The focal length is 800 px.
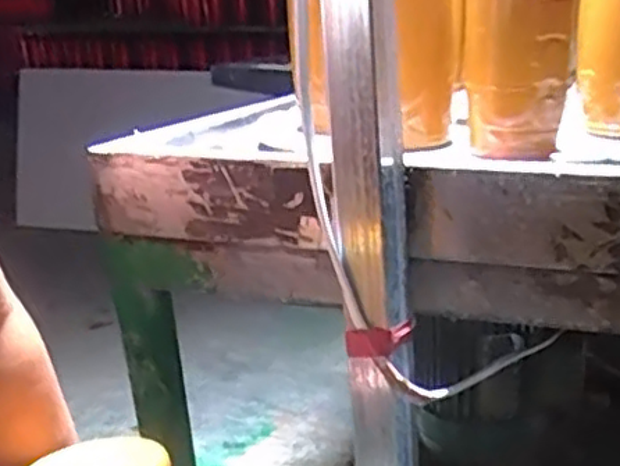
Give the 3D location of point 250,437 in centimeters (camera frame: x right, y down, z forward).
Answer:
(-11.6, 40.4, 157.6)

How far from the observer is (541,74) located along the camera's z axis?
2.017 feet

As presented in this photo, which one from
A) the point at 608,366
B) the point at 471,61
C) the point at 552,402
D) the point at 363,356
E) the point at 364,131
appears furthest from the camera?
the point at 608,366

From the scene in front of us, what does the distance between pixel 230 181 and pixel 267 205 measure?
0.117ft

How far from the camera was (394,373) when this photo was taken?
1.878 feet

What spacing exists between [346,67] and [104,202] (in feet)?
0.916

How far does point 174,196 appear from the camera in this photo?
0.670 meters

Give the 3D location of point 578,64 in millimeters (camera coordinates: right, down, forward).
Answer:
(251, -158, 734)

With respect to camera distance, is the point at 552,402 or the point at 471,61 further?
the point at 552,402

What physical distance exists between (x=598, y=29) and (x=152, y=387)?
1.708 feet

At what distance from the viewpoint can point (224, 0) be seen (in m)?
2.775

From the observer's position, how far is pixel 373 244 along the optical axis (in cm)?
55.2

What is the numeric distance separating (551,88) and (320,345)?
4.378 feet

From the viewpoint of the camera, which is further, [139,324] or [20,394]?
[139,324]

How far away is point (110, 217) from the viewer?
2.310 ft

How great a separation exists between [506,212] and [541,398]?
0.386 m

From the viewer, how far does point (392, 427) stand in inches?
23.39

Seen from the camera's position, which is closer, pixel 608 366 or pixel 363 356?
pixel 363 356

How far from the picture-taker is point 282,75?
1731mm

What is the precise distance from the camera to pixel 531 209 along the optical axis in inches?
21.46

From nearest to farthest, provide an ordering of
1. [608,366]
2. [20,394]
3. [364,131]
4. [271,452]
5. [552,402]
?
[20,394]
[364,131]
[552,402]
[608,366]
[271,452]

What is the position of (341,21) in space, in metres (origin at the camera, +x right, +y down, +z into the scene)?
(0.021, -0.132, 0.513)

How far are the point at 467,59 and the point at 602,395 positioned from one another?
104.8 cm
